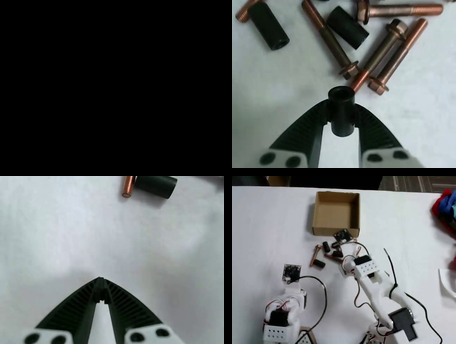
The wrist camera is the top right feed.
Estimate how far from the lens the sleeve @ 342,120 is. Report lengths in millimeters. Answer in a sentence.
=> The camera sees the sleeve @ 342,120 at a depth of 119 mm.
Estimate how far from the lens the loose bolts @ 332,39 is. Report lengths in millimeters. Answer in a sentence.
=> The camera sees the loose bolts @ 332,39 at a depth of 136 mm.
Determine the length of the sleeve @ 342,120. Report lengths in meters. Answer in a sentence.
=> Lengthwise, the sleeve @ 342,120 comes in at around 0.042 m.
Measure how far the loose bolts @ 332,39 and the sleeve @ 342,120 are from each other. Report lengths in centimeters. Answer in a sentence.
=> The sleeve @ 342,120 lies at a distance from the loose bolts @ 332,39 of about 6.8 cm.
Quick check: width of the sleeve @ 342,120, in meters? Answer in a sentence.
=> A gripper closing on the sleeve @ 342,120 needs an opening of about 0.018 m.
